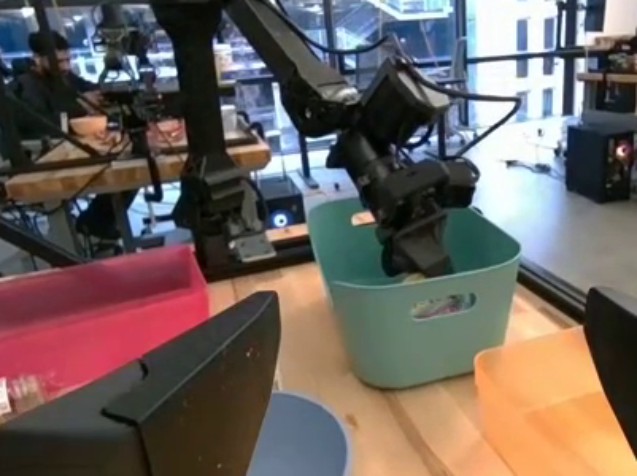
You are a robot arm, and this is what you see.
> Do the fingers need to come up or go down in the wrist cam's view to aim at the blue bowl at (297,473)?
down
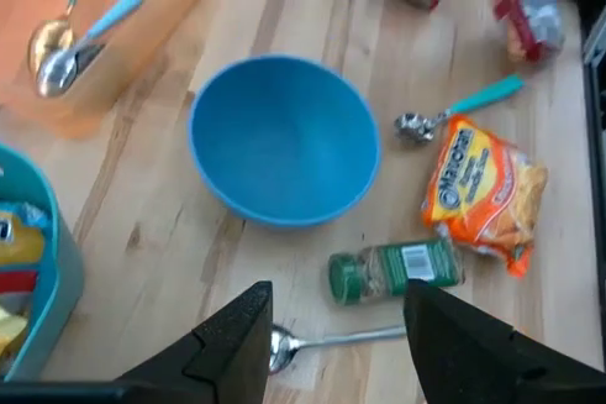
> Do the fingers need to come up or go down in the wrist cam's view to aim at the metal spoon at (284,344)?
down
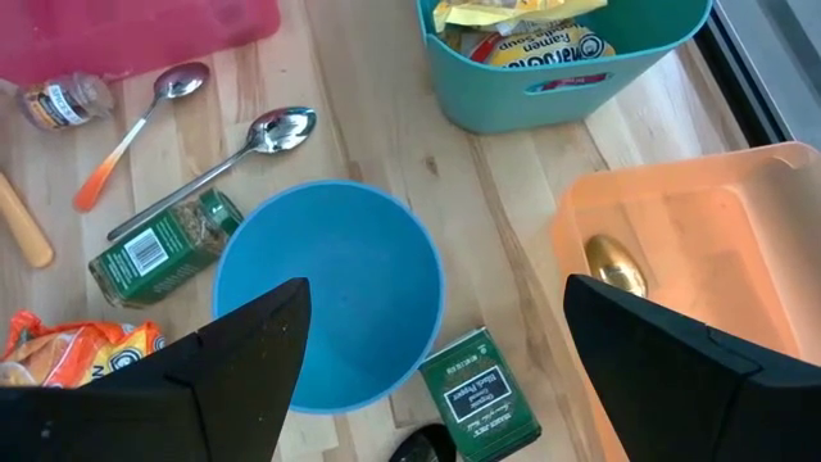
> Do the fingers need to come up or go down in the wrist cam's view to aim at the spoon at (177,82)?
up
